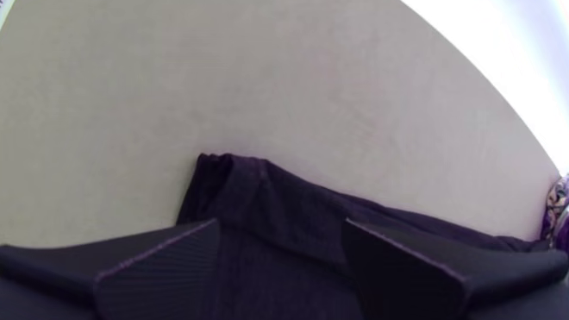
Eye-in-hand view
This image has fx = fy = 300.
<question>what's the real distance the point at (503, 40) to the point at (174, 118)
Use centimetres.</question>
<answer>47.8 cm</answer>
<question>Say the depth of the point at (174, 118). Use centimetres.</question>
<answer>19.7 cm</answer>
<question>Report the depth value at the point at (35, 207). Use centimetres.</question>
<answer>16.0 cm</answer>
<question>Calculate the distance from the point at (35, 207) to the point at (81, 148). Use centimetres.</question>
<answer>6.1 cm</answer>
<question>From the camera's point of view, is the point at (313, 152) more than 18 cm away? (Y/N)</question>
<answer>Y</answer>
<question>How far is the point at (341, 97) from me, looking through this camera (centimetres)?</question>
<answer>24.5 cm</answer>
